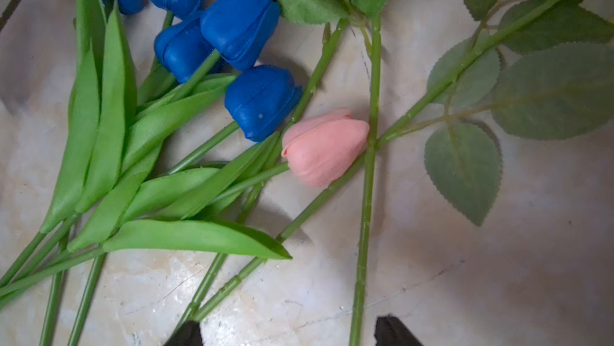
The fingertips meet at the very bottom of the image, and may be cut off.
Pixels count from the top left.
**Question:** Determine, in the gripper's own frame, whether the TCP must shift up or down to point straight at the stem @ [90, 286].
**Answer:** In the end effector's frame, pointing straight at the stem @ [90, 286] requires the gripper to move down.

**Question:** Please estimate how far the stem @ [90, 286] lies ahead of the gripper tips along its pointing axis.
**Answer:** I'd say 7.2 centimeters.

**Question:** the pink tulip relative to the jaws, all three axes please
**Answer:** Travel 1.7 centimeters to the right, 4.1 centimeters up and 6.9 centimeters forward.

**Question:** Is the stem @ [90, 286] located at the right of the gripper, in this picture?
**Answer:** No

